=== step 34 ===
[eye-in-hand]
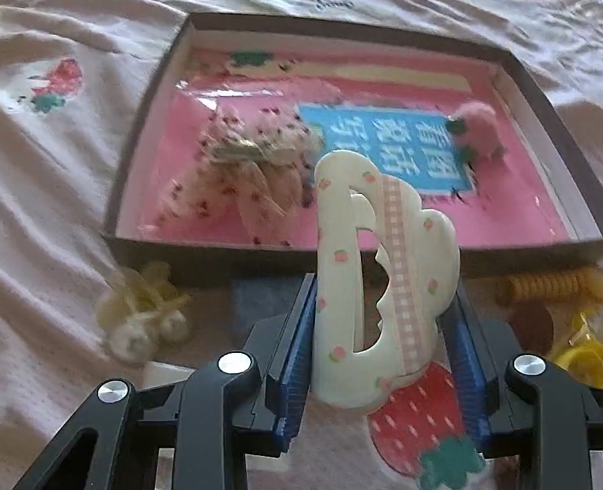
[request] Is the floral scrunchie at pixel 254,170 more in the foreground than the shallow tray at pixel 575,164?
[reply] Yes
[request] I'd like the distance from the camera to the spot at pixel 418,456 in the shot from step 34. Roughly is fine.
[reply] 6 inches
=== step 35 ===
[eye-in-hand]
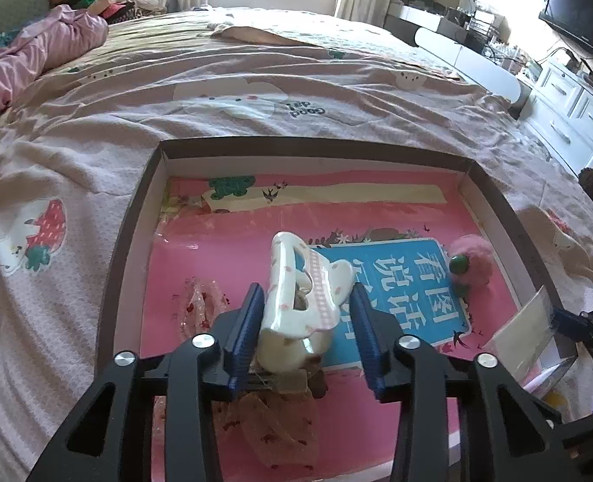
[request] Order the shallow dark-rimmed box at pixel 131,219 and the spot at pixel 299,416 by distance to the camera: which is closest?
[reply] The spot at pixel 299,416
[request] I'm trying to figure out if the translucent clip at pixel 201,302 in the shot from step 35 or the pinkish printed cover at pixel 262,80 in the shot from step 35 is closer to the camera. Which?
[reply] The translucent clip
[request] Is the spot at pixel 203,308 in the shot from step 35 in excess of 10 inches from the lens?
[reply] No
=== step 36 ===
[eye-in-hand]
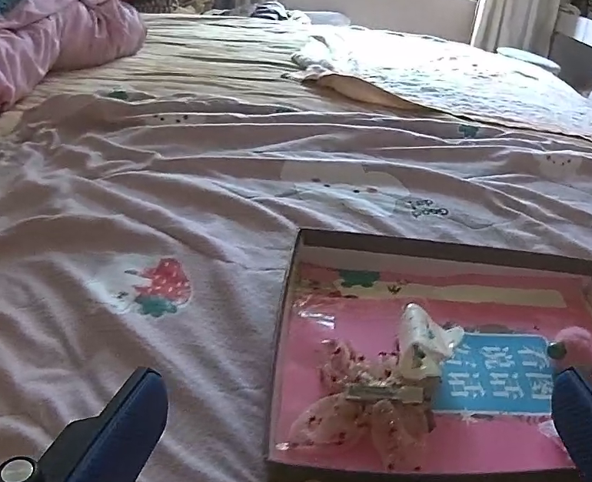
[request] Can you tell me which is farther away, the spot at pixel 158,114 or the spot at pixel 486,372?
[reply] The spot at pixel 158,114
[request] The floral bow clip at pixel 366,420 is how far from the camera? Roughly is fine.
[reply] 10 inches
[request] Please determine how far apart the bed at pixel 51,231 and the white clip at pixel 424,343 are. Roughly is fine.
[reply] 14 inches
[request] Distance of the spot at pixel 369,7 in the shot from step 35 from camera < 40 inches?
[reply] No
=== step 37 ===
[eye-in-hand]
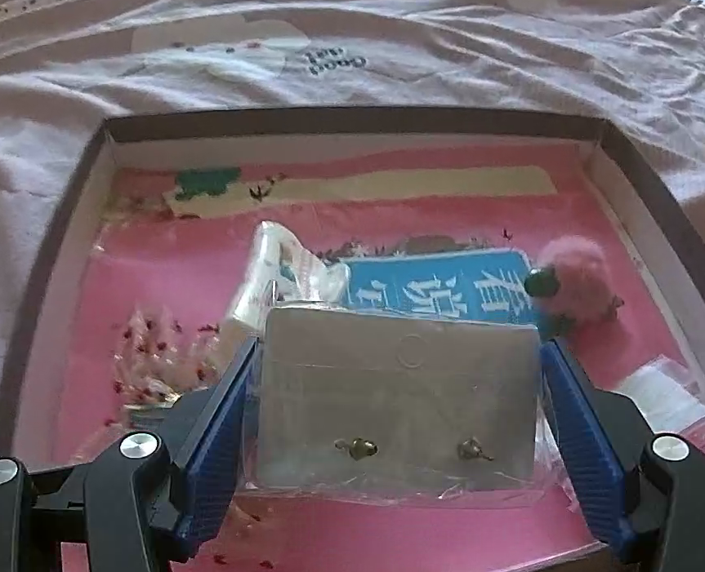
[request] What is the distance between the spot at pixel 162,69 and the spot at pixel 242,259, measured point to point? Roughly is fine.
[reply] 8 inches
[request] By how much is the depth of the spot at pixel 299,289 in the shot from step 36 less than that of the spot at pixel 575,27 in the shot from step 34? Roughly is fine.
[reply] 4 inches
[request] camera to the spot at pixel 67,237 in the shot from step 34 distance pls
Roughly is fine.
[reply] 8 inches
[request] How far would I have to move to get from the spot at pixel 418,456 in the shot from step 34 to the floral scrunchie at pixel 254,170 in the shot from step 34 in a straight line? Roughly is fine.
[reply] 6 inches
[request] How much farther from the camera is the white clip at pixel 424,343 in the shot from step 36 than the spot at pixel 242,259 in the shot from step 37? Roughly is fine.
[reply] 2 inches
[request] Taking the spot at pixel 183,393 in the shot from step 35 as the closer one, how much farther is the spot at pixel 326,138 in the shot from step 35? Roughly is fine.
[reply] 6 inches
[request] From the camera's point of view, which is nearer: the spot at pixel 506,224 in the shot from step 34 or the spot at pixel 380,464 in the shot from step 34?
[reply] The spot at pixel 380,464 in the shot from step 34
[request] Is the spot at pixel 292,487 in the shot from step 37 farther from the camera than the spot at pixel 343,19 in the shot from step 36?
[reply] No
